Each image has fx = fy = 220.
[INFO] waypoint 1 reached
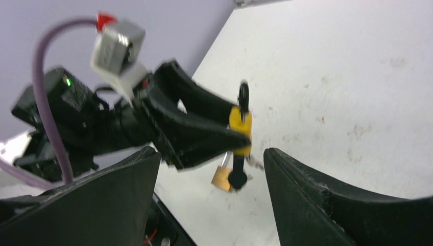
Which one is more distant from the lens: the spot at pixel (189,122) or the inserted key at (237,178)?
inserted key at (237,178)
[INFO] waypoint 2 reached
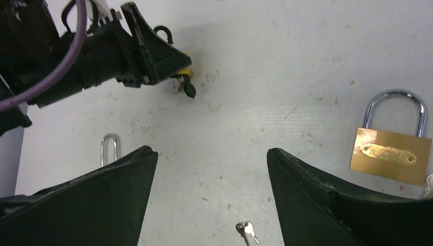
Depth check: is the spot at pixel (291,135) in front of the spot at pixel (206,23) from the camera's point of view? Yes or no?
Yes
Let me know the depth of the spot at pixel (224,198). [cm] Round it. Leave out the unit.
33
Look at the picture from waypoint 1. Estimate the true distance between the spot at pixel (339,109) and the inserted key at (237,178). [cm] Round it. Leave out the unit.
28
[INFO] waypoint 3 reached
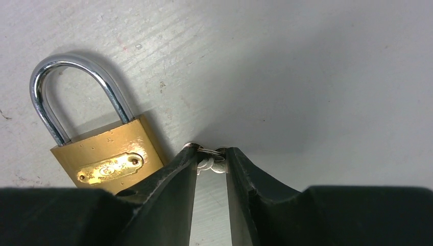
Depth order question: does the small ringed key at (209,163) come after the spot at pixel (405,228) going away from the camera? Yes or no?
Yes
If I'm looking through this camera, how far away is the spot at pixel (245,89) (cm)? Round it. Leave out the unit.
14
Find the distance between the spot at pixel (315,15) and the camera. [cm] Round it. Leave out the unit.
12
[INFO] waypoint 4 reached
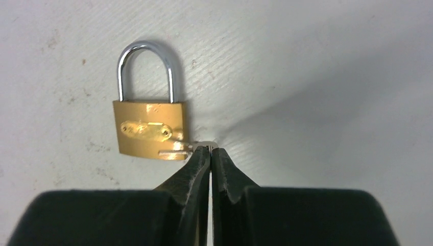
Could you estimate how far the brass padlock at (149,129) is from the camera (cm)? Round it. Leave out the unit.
19
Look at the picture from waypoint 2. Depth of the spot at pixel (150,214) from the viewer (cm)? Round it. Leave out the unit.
39
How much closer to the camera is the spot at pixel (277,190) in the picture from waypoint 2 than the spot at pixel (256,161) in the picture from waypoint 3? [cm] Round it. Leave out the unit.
3
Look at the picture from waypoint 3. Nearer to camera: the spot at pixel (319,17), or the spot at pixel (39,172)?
spot at pixel (319,17)
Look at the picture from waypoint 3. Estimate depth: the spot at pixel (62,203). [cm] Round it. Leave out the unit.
3
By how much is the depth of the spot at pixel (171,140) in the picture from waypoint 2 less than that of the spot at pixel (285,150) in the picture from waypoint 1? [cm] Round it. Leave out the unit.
6
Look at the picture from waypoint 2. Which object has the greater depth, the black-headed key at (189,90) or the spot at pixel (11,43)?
black-headed key at (189,90)
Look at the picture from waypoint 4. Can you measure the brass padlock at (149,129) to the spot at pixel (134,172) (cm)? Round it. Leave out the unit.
6
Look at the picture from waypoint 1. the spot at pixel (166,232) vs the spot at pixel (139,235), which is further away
spot at pixel (166,232)
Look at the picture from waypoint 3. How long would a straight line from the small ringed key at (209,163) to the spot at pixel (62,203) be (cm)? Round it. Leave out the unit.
12
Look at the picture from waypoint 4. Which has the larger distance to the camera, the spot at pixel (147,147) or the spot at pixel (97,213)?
spot at pixel (147,147)
